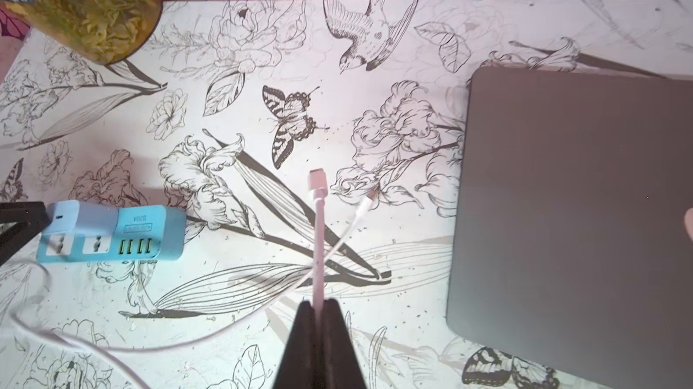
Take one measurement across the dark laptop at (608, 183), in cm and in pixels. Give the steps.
True span ~ 21.1 cm
Edge pixels: (595, 381), (616, 76)
Apparent span = sqrt((616 - 595)**2 + (381 - 76)**2) = 306 px
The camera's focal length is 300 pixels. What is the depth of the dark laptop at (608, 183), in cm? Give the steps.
Depth = focal length * true span / apparent span = 300 * 21.1 / 306 = 20.7 cm
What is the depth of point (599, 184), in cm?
22.1
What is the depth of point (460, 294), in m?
0.223
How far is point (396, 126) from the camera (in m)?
0.290
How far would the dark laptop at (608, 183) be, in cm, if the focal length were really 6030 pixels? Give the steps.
Depth = focal length * true span / apparent span = 6030 * 21.1 / 306 = 415.8 cm
